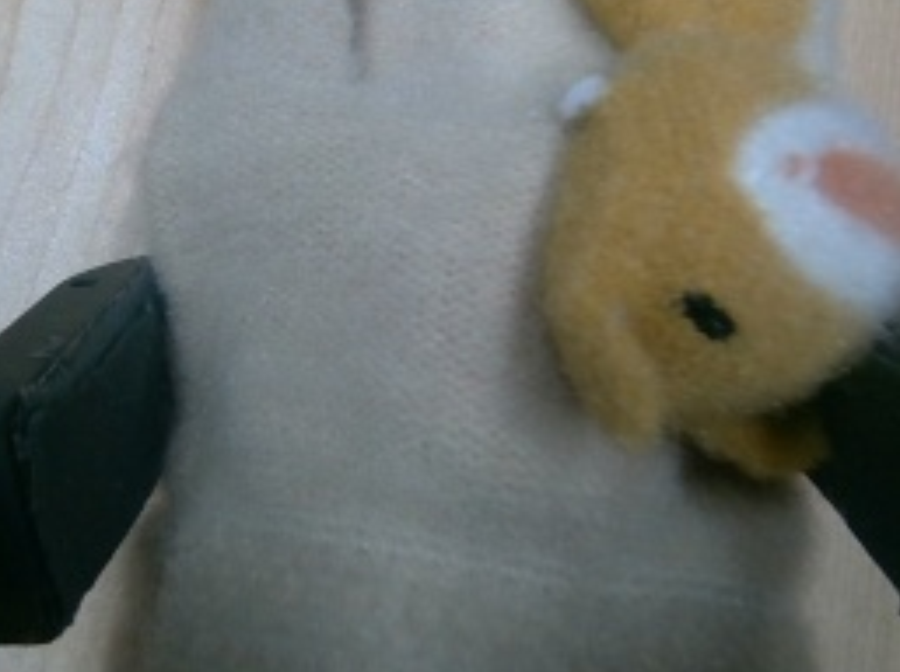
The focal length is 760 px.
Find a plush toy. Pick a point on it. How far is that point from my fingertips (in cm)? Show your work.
Where the fingertips would meet: at (484, 329), depth ≈ 11.2 cm
Plush toy: at (733, 236), depth ≈ 6.2 cm
Forward = object depth - fingertip depth = 6.2 - 11.2 = -5.0 cm
Right of the fingertips ≈ 1.6 cm
Down from the fingertips ≈ -0.8 cm
Distance = √(forward² + right² + down²) = √((-5.0)² + 1.6² + (-0.8)²) = 5.3 cm
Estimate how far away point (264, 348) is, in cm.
7.7
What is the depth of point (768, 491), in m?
0.08
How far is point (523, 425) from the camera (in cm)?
6.9
